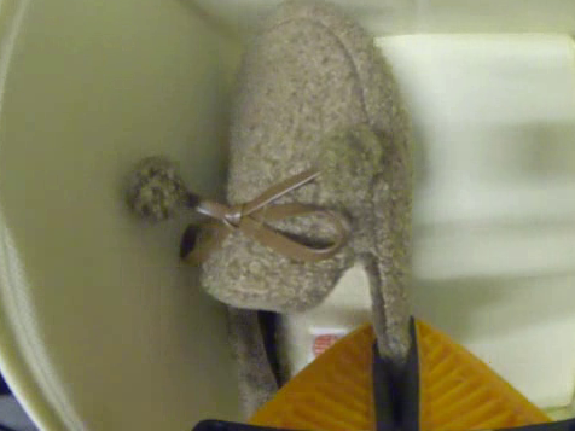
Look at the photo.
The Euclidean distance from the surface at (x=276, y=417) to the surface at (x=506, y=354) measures 180 millimetres.
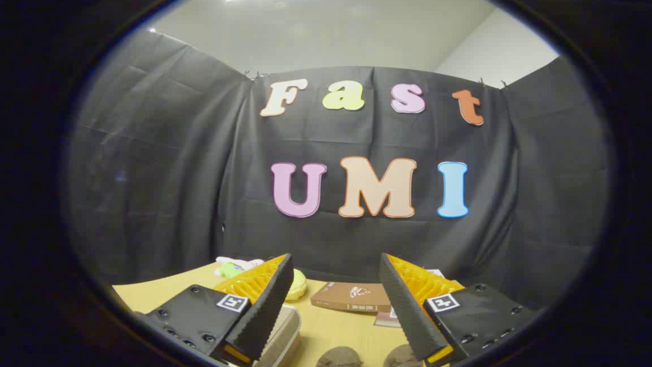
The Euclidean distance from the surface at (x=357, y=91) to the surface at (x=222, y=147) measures 869 millimetres.
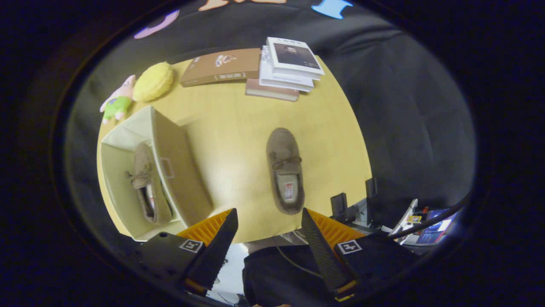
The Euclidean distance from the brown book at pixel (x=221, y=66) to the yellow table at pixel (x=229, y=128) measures 244 millimetres.
